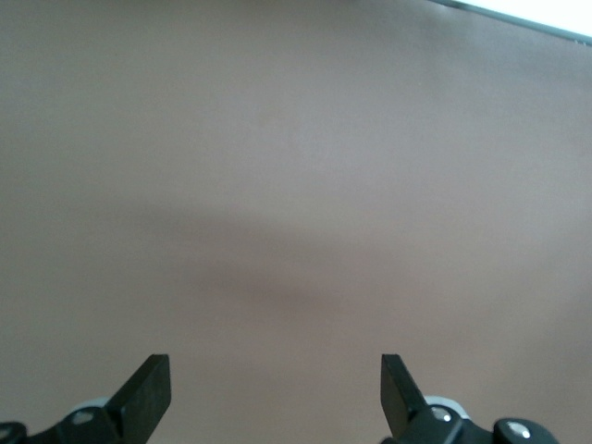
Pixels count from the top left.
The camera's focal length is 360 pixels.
**Is distance camera to point (191, 370) smaller than 70 cm?**
Yes.

**How far is point (315, 269) from me, looking through this camera? Reply in plain English.**
About 50.3 cm from the camera.

**Tell me if point (40, 336) is beyond 100 cm from the camera.**
No.

